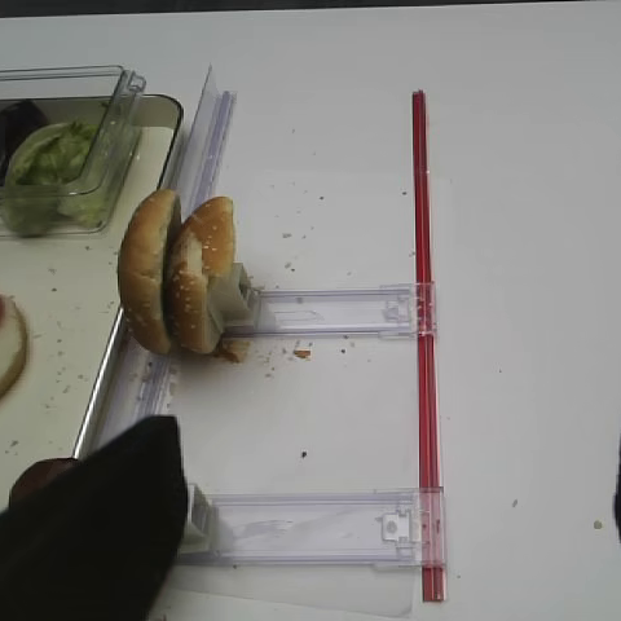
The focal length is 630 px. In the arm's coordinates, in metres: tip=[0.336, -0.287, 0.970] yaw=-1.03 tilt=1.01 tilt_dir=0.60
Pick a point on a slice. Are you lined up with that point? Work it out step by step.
Slice: pixel (155, 220)
Going straight down, the gripper lands: below the image
Error right in the image ≈ -0.132 m
Error up in the image ≈ 0.173 m
Image right, in the arm's axes = (cos(yaw), sin(yaw)) = (cos(-1.03), sin(-1.03)) = (0.515, -0.857)
Image up, in the arm's axes = (-sin(yaw), cos(yaw)) = (0.857, 0.515)
Move = error right * image right + error up * image up = -0.132 * (0.515, -0.857) + 0.173 * (0.857, 0.515) = (0.080, 0.202) m
Goal = tip + move = (0.336, -0.287) + (0.080, 0.202) = (0.416, -0.085) m
Length of the move = sqrt(0.080^2 + 0.202^2) = 0.217 m
Lined up (within 0.02 m)? 0.217 >= 0.02, so no
